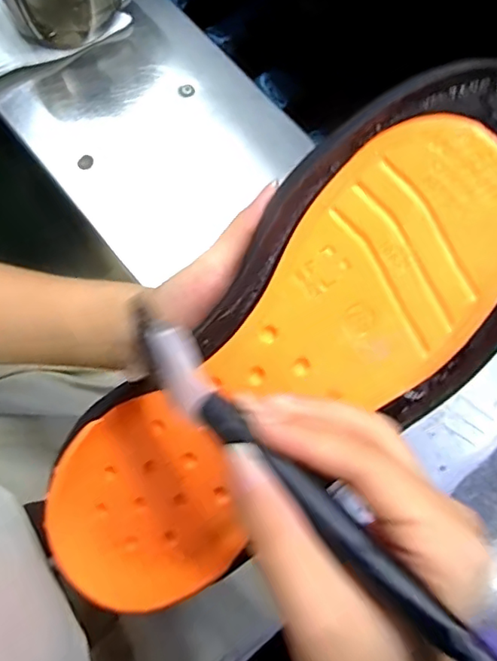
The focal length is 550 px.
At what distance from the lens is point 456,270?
256 millimetres

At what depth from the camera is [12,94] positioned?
560 millimetres

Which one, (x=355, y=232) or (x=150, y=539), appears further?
(x=150, y=539)

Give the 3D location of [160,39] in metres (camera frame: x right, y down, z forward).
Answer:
(-0.100, -0.334, 0.573)

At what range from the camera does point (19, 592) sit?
0.269 meters

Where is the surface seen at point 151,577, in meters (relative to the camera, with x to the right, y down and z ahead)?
(-0.051, 0.122, 0.299)

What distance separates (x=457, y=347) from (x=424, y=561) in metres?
0.112

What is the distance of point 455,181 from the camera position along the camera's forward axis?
0.242 meters

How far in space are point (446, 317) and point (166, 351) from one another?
13.1 centimetres

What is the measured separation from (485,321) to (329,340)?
6.9 cm

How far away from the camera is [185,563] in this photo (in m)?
0.298

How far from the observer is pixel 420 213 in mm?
250

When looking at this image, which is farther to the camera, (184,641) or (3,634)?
(184,641)

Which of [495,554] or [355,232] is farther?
[495,554]

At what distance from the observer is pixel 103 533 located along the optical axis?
0.300 meters

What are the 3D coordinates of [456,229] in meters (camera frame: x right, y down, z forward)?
(0.092, -0.048, 0.249)

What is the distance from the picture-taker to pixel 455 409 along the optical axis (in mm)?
510

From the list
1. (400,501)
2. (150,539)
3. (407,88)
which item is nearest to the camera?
(400,501)

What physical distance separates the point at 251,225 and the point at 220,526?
0.151m

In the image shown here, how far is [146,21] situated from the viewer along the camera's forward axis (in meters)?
0.574

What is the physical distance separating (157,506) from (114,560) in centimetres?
3.5

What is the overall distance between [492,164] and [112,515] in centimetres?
25.2

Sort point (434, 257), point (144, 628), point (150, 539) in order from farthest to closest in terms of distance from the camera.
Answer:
point (144, 628) → point (150, 539) → point (434, 257)
